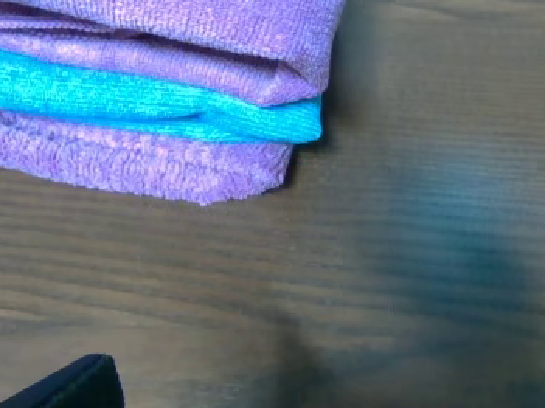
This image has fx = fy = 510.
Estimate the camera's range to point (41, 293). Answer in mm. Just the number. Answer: 217
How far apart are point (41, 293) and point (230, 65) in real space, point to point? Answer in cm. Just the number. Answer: 12
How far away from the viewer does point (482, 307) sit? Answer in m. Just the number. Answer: 0.18
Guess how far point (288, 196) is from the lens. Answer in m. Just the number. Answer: 0.22
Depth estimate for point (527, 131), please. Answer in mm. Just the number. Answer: 223
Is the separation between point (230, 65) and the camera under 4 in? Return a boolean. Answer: false
